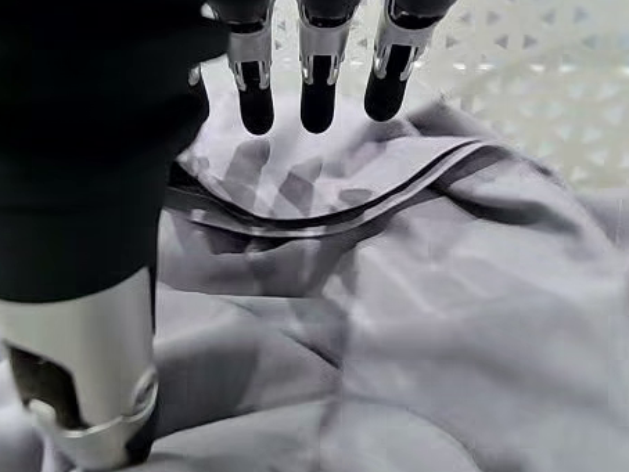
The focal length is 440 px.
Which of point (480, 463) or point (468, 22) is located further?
point (468, 22)

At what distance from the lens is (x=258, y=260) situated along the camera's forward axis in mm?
180

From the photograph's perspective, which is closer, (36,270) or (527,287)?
(36,270)

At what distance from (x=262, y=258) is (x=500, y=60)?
5.38 inches

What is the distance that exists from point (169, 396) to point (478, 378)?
0.104m

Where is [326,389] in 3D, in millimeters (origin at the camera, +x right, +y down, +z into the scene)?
(4, 53, 153)

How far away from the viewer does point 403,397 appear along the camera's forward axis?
0.505ft

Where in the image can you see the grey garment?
(408, 330)

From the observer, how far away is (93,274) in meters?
0.063

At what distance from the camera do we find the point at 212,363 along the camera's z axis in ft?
0.473

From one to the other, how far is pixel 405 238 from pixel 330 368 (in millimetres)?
65

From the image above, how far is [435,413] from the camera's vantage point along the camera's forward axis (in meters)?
0.152

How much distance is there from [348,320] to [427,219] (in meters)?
0.057

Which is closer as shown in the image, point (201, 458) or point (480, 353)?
point (201, 458)

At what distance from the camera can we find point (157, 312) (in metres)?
0.153

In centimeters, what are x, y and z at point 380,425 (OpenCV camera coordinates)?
(2.0, 5.9, 14.1)

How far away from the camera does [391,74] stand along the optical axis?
0.141 metres

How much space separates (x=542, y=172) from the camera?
0.636 ft
